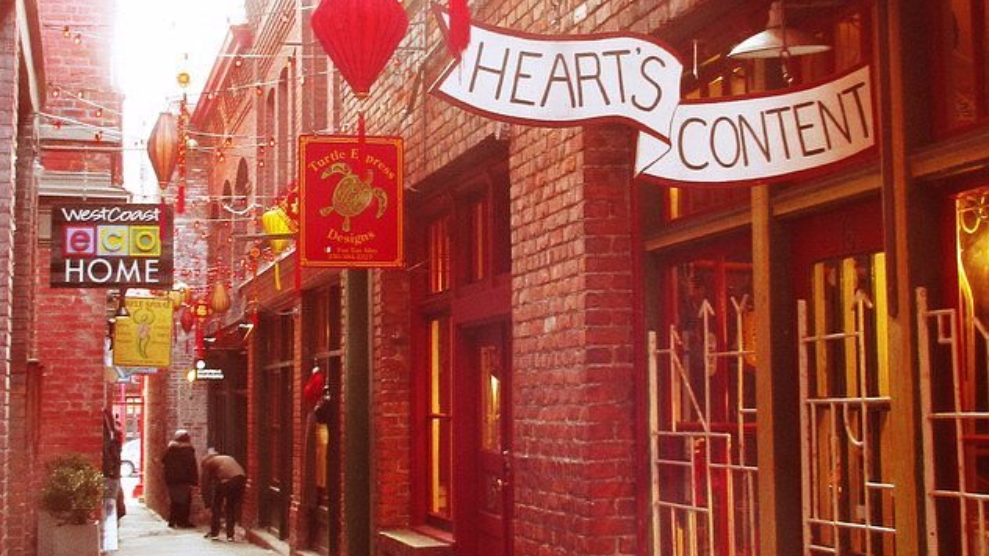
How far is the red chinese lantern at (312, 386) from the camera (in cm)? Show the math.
Edges: (322, 369), (307, 405)
True size ≈ 38.0 cm
Size in the image = √((322 − 307)² + (405 − 369)²) = 39 px
Focal length ≈ 1700 px
Distance = focal length × true size / size in the image = 1700 × 38.0 / 39 = 1656.4 cm
